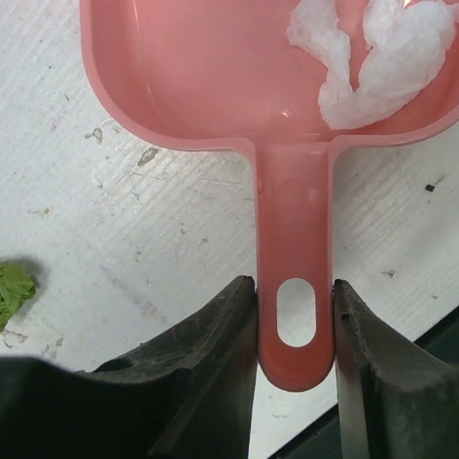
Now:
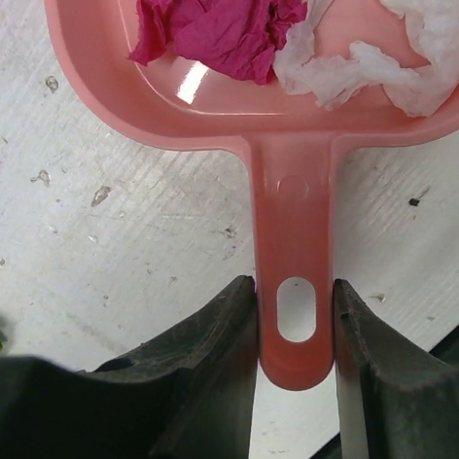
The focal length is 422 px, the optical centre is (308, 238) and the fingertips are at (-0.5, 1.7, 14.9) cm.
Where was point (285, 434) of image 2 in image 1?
[290, 398]
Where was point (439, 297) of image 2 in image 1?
[443, 278]
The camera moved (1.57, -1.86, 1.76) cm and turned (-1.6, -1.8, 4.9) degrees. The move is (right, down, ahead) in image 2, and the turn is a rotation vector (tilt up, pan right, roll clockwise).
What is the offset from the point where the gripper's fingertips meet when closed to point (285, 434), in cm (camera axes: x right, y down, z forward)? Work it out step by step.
Same point in image 1: (290, 398)
Lens distortion: small
With the camera's turn undone = (290, 398) rotated by (1.6, 1.8, -4.9) degrees = (316, 385)
Disparity in y = 385 - 434 = -49 px
Pixels from centre = 385 - 238 = 147 px
Depth = (focal length × move down - pixels from centre × move ahead) / disparity = (422 × (-1.86) - 147 × 1.76) / (-49) = (-784.92 - 258.72) / (-49) = -1043.64 / (-49) = 21.3 cm
Right of the camera = (x - centre x) × depth / focal length = (285 - 308) × 21.3 / 422 = -1.2 cm
Down from the camera = (y - centre y) × depth / focal length = (434 - 238) × 21.3 / 422 = 9.9 cm
From the fingertips = (right, down, depth) - fingertips = (-1.2, 9.9, 21.3) - (-0.5, 1.7, 14.9) = (-0.7, 8.2, 6.4) cm
If I closed now, would that point be between the fingertips? no
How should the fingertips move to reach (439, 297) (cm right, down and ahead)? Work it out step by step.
Same point in image 1: (443, 278)
Lens distortion: small
With the camera's turn undone = (443, 278) rotated by (1.6, 1.8, -4.9) degrees = (460, 254)
Disparity in y = 254 - 297 = -43 px
Pixels from centre = 254 - 238 = 16 px
Depth = (focal length × move down - pixels from centre × move ahead) / disparity = (422 × (-1.86) - 16 × 1.76) / (-43) = (-784.92 - 28.16) / (-43) = -813.08 / (-43) = 18.9 cm
Right of the camera = (x - centre x) × depth / focal length = (439 - 308) × 18.9 / 422 = 5.9 cm
Down from the camera = (y - centre y) × depth / focal length = (297 - 238) × 18.9 / 422 = 2.6 cm
From the fingertips = (right, down, depth) - fingertips = (5.9, 2.6, 18.9) - (-0.5, 1.7, 14.9) = (6.4, 0.9, 4.0) cm
If I closed now, would that point be between the fingertips? no
